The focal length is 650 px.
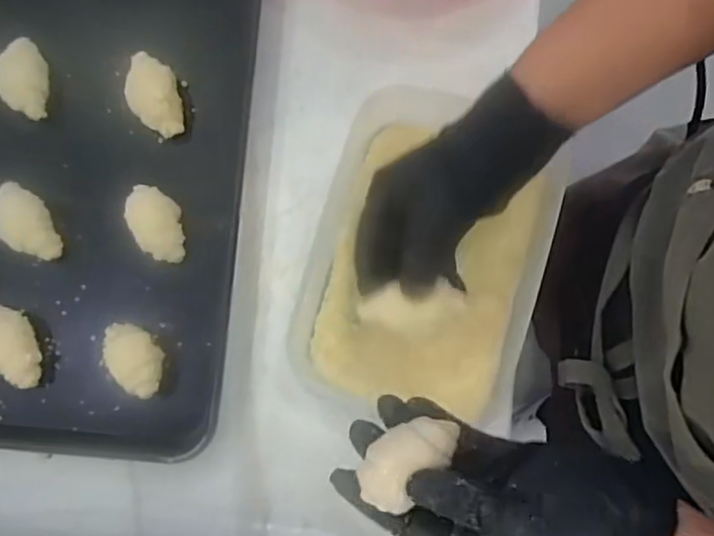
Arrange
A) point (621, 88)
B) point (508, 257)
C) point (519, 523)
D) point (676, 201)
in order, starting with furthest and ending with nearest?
point (508, 257) → point (676, 201) → point (621, 88) → point (519, 523)

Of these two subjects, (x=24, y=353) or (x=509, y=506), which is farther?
(x=24, y=353)

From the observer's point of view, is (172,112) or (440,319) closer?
(440,319)

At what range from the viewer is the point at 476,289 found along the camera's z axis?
1.550 feet

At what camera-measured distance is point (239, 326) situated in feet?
1.645

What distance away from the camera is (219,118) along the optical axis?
53.3 centimetres

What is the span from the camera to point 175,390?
1.622 ft

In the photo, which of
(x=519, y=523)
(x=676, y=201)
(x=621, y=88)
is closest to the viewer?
(x=519, y=523)

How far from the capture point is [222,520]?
47.3 centimetres

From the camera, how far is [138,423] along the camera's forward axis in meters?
0.489

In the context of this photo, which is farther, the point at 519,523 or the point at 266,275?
the point at 266,275

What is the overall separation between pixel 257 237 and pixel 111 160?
5.48 inches

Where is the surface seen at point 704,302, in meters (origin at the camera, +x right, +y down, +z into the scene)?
(0.176, 0.017, 0.328)

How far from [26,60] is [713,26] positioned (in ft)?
1.615

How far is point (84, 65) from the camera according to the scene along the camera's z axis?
546mm

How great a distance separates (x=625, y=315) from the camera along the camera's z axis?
0.433m

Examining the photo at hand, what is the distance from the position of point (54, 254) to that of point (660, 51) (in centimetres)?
44.6

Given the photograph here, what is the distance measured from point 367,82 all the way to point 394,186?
0.157 metres

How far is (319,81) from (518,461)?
330 millimetres

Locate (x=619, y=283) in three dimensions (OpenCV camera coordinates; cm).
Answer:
(17.7, 1.0, 44.0)

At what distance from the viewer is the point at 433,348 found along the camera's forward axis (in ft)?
1.538

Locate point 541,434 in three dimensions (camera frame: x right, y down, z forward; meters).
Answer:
(0.347, 0.313, 1.222)

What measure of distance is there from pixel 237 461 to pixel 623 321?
295 millimetres
